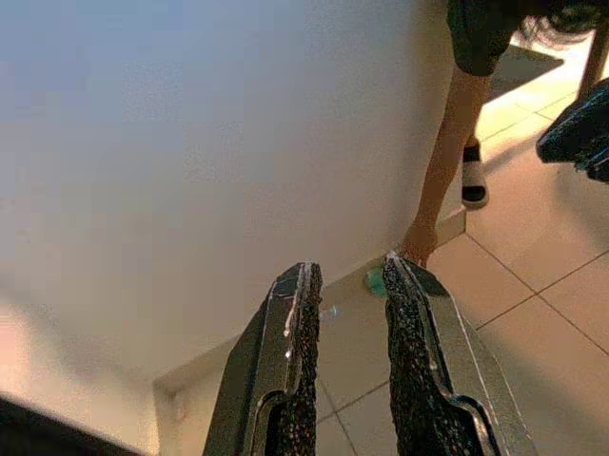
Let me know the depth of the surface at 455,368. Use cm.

6.8 cm from the camera.

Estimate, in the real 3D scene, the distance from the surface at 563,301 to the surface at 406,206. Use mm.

Just about 415 mm.

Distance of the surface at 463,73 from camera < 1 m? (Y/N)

Y

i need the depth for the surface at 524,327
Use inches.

Its depth is about 33.6 in.

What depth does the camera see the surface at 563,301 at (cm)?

87.1 cm or so.

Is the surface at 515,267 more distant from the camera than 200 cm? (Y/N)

N

